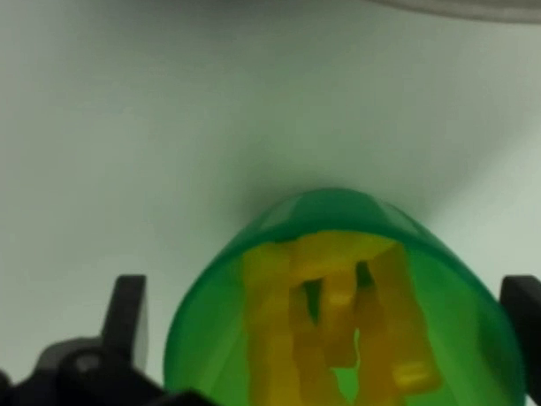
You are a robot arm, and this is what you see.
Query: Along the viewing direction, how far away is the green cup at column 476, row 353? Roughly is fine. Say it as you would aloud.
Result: fifteen centimetres
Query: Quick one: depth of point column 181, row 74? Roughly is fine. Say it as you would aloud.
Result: twenty centimetres
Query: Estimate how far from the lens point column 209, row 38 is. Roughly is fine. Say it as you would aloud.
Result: twenty centimetres
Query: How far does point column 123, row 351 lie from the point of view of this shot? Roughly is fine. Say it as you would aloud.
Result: twelve centimetres
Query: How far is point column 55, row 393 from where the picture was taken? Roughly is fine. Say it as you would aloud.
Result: eleven centimetres
